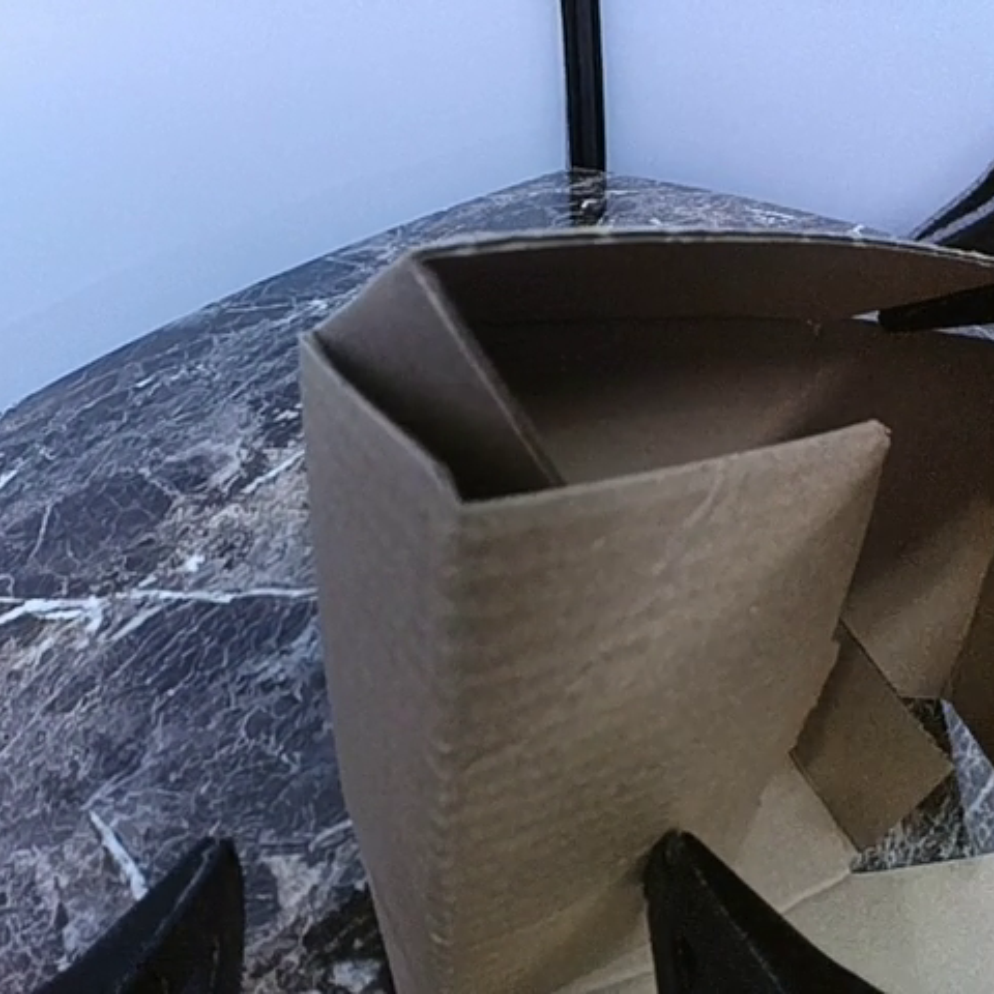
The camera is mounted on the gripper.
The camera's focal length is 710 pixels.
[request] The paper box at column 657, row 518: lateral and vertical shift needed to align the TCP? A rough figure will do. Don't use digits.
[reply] seventeen millimetres right and sixty millimetres up
